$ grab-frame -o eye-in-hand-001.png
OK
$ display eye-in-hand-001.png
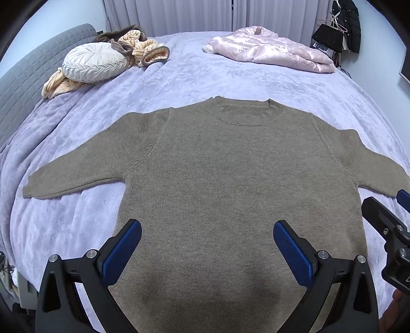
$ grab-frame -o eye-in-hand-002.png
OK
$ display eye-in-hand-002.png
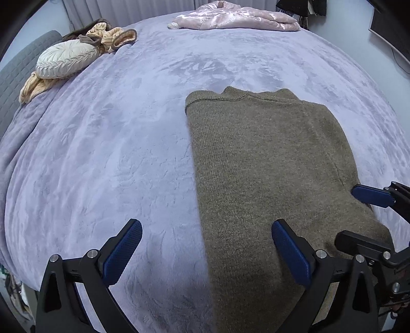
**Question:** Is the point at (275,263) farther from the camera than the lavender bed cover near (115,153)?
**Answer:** No

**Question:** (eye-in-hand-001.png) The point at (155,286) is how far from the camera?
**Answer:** 15.2 centimetres

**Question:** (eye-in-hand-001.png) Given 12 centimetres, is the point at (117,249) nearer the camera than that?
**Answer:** Yes

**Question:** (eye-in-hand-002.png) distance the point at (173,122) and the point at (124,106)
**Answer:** 12.6 centimetres

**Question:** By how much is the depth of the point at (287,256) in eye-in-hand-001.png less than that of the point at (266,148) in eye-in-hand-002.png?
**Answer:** 10.4 centimetres

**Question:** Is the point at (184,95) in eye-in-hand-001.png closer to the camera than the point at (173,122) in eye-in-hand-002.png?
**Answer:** No

